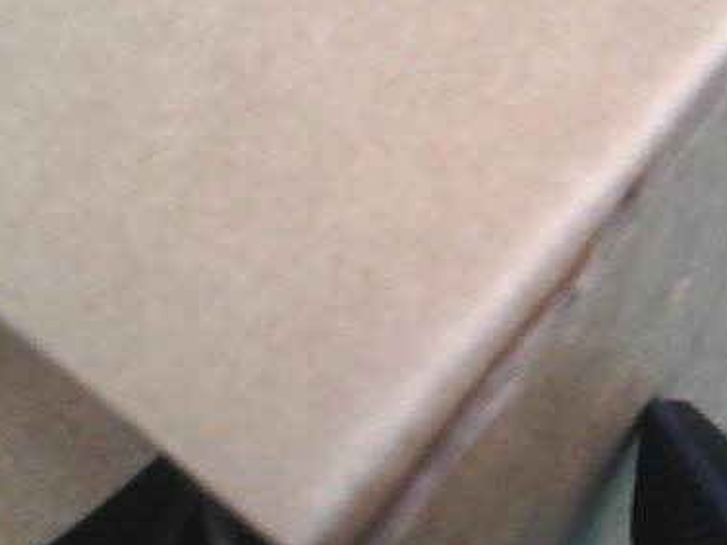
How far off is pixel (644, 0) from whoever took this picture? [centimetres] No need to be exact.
approximately 8 cm
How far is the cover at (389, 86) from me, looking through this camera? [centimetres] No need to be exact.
approximately 8 cm
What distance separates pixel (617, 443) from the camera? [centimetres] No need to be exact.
approximately 12 cm
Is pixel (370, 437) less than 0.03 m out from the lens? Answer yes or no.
no
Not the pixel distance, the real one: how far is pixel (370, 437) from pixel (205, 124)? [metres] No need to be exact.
approximately 0.03 m
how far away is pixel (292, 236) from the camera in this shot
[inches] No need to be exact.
approximately 3 in
